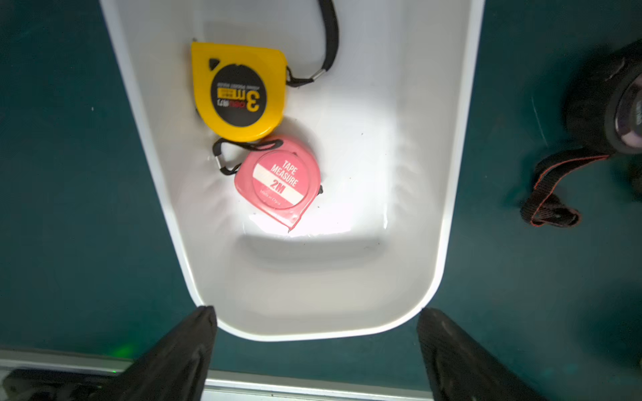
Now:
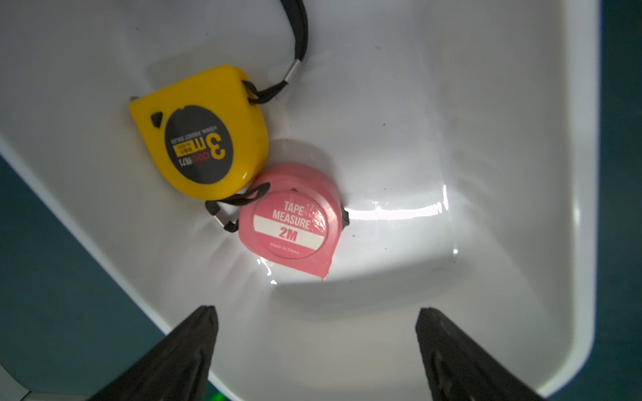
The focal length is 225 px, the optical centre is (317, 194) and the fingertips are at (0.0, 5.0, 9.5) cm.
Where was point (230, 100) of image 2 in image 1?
[276, 75]
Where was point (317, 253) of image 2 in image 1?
[294, 208]
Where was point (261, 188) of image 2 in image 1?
[277, 142]
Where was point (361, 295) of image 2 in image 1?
[309, 256]
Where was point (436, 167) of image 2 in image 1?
[384, 174]
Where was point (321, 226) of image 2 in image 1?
[304, 187]
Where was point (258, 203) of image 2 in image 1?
[264, 155]
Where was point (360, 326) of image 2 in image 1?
[304, 278]
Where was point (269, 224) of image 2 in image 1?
[266, 174]
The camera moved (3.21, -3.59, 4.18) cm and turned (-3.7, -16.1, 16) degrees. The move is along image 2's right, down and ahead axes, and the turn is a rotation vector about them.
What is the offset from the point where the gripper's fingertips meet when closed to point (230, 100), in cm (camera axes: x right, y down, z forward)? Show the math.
In image 1: (276, 75)
Lens distortion: small
Corrected for the turn = (276, 75) rotated by (3.7, 16.1, -16) degrees = (305, 67)
Parallax in x = 305 − 230 = 75 px
Pixels from centre = 305 − 317 = -12 px
Depth = (focal length × move right − pixels from centre × move ahead) ÷ parallax = (225 × 3.21 − (-12) × 4.18) ÷ 75 = (722.25 − (-50.16)) ÷ 75 = 772.41 ÷ 75 = 10.3 cm
Right of the camera ≈ -4.0 cm
Down from the camera ≈ -4.1 cm
From the fingertips = (right, down, depth) − fingertips = (-4.0, -4.1, 10.3) − (0.0, 5.0, 9.5) = (-4.0, -9.1, 0.8) cm
Would closing now pinch that exact spot? no
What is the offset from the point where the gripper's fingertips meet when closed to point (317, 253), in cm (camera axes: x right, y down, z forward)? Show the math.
In image 1: (294, 208)
Lens distortion: small
Corrected for the turn = (294, 208) rotated by (3.7, 16.1, -16) degrees = (360, 191)
Parallax in y = 191 − 253 = -62 px
Pixels from centre = 191 − 194 = -3 px
Depth = (focal length × move down − pixels from centre × move ahead) ÷ parallax = (225 × (-3.59) − (-3) × 4.18) ÷ (-62) = (-807.75 − (-12.54)) ÷ (-62) = -795.21 ÷ (-62) = 12.8 cm
Right of the camera ≈ 0.0 cm
Down from the camera ≈ 3.1 cm
From the fingertips = (right, down, depth) − fingertips = (0.0, 3.1, 12.8) − (0.0, 5.0, 9.5) = (0.0, -1.9, 3.3) cm
Would closing now pinch that exact spot? no
